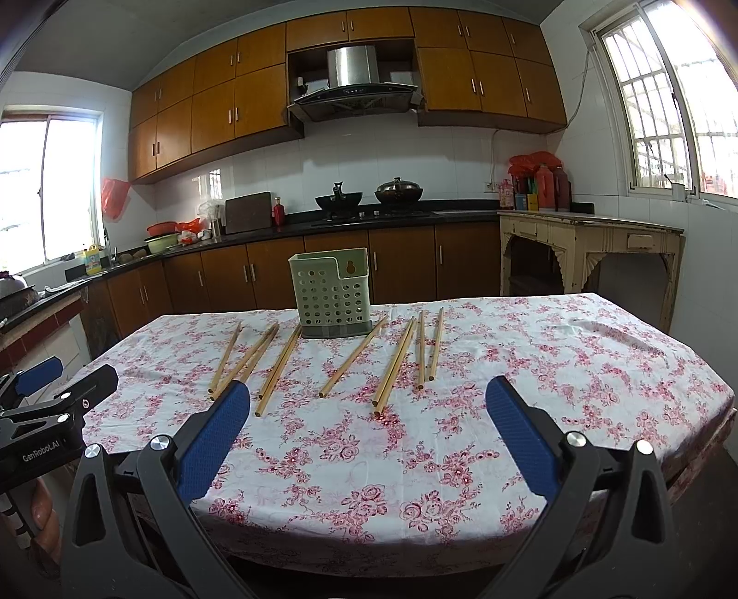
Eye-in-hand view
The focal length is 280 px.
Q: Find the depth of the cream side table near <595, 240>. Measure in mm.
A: 748 millimeters
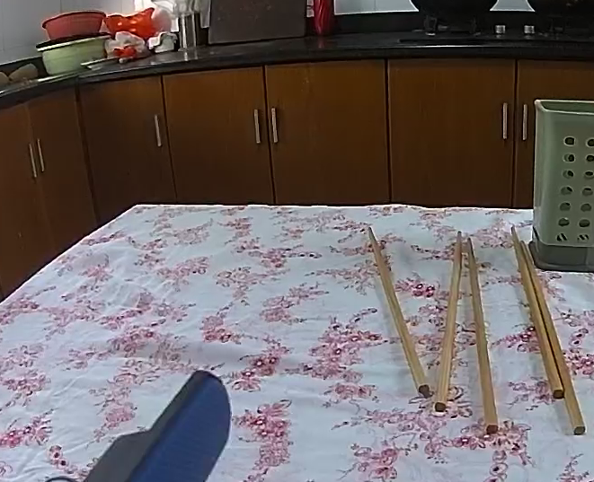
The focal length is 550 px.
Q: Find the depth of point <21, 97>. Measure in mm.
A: 1617 millimeters
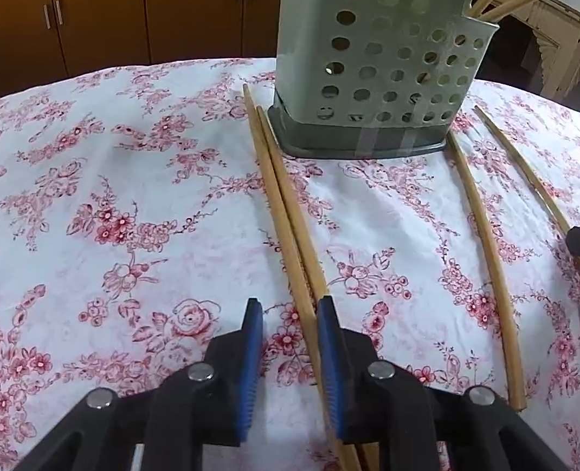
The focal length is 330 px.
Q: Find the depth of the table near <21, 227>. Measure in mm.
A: 145 millimeters
